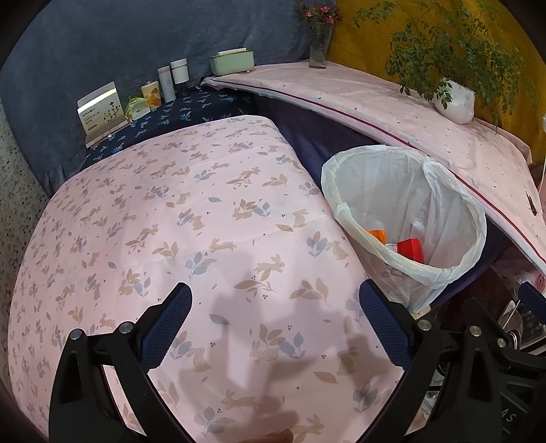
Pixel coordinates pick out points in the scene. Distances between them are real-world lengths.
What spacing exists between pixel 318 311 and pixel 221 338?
8.7 centimetres

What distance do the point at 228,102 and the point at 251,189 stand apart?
24.61 inches

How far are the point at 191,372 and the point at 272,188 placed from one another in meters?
0.23

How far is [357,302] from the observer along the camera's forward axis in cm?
16.8

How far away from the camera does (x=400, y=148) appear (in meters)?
0.31

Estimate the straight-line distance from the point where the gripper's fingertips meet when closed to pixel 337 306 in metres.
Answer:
0.08

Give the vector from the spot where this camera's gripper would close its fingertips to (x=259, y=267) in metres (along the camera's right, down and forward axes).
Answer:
(-0.014, 0.010, 0.071)

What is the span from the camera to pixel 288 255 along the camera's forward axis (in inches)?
8.20

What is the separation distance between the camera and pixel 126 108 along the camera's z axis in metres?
0.70

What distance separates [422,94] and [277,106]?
55.5 centimetres

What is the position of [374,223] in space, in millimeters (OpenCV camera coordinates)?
(222, 5, 428)

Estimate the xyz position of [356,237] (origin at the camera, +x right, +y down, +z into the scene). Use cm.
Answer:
(8.6, 1.7, 20.6)

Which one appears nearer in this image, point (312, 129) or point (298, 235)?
point (298, 235)

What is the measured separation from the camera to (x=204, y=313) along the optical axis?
0.17m

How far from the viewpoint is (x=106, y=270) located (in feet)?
0.65

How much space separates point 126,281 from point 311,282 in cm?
20.4

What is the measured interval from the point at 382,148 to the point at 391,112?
202 millimetres

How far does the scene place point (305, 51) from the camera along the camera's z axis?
0.97 m

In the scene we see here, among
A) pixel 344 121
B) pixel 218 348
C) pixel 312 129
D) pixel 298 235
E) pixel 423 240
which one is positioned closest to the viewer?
pixel 218 348

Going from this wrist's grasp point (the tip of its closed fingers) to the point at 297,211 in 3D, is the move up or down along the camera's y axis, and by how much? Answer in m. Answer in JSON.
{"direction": "up", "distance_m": 0.046}

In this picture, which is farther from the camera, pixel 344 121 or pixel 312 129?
pixel 312 129

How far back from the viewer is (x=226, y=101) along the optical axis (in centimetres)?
70.9

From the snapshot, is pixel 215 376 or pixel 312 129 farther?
pixel 312 129

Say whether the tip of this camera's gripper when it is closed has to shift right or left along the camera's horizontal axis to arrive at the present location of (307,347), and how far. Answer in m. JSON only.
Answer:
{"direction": "right", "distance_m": 0.028}

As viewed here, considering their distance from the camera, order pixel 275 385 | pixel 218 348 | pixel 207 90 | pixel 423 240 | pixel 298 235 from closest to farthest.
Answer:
pixel 275 385 → pixel 218 348 → pixel 298 235 → pixel 423 240 → pixel 207 90

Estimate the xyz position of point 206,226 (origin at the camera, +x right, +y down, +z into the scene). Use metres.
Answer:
(-0.079, 0.006, 0.240)

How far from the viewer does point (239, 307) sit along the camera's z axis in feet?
0.57
